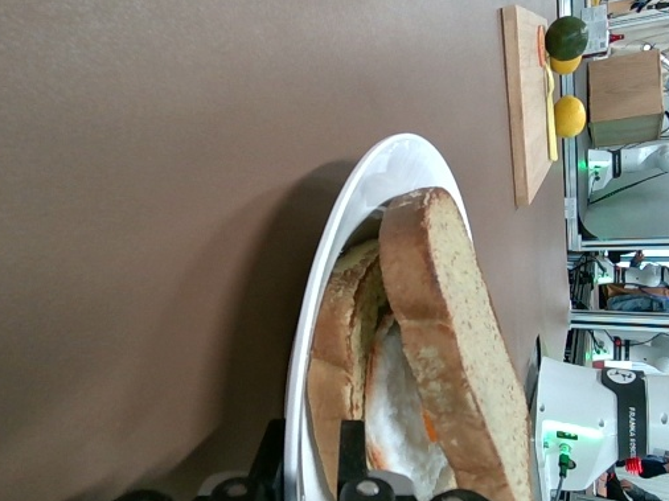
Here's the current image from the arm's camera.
How far are the point at (218, 346) and the point at (656, 226) from each other in cm? Leave out the unit.

238.4

Does the camera see the point at (218, 346) at a greater distance than the point at (311, 225)? Return a boolean.

False

What's the range from the camera to the point at (656, 226) in cm? Leave out the unit.

209.4

Seen from the camera, which is farther off, the point at (392, 337) or the point at (83, 316)?

point at (392, 337)

Could you estimate how far the point at (667, 438) is from the camera in cm? Leave out the unit.

65.1

I want to know how far the point at (64, 180) is from the camera. Report lengths in cm. Leave out the unit.

11.5

Tell me how far it is between the point at (83, 316) and the point at (311, 225). Report lengths in cm. Leave out the unit.

10.4

How far from the point at (64, 180) is the point at (392, 337) in cm? Leave out the unit.

12.8

